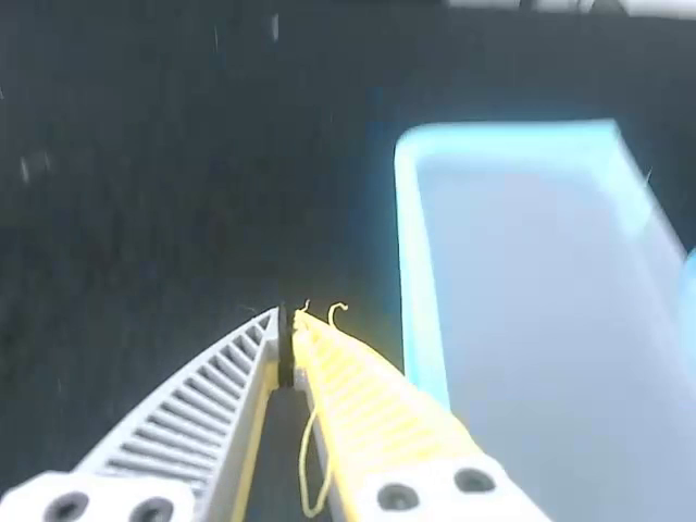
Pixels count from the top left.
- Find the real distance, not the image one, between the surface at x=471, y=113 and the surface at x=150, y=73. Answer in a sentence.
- It's about 304 millimetres.
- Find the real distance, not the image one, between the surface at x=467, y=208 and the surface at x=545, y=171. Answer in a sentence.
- It's about 66 millimetres.
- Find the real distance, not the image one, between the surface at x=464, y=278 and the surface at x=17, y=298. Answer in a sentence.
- It's about 257 millimetres.
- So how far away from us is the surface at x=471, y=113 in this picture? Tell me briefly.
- Around 375 millimetres.
